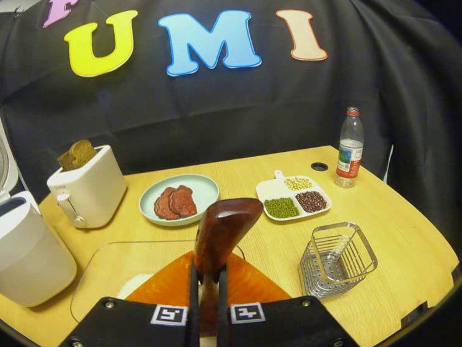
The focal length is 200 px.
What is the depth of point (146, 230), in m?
0.43
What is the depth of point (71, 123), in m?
0.70
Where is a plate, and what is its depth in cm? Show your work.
Position in the image: (197, 182)
Edges: (139, 205), (219, 194)
Span in the image = √((219 - 139)² + (205 - 194)²) = 81 px
Physical span ≈ 21.3 cm
Depth = focal length × physical span / span in the image = 200 × 21.3 / 81 = 52.6 cm
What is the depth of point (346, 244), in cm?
23.2
